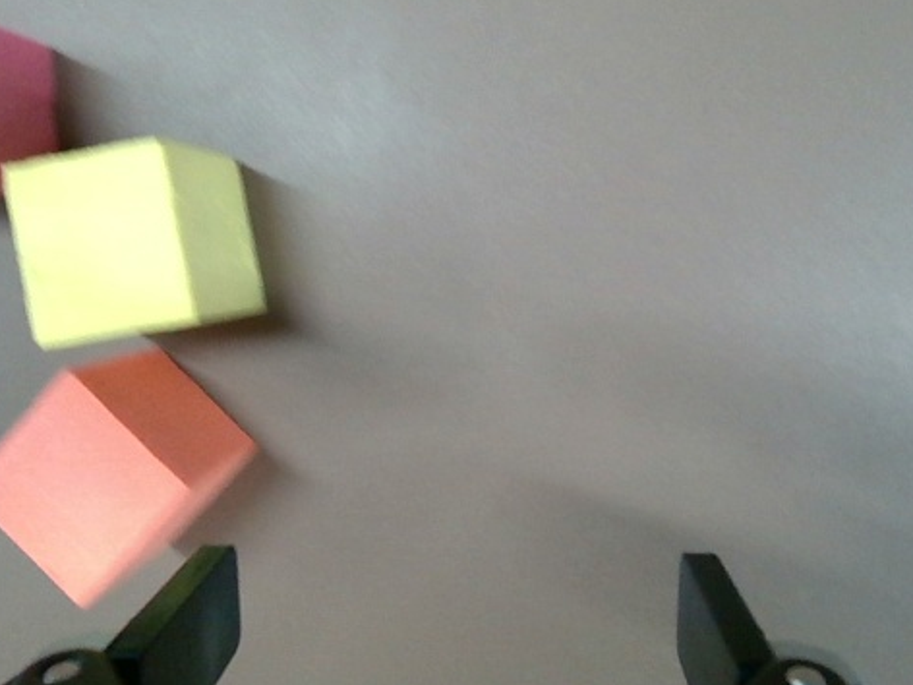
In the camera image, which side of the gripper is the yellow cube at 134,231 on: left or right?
left
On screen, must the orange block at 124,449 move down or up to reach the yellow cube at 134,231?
up
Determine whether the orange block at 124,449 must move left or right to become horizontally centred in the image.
right
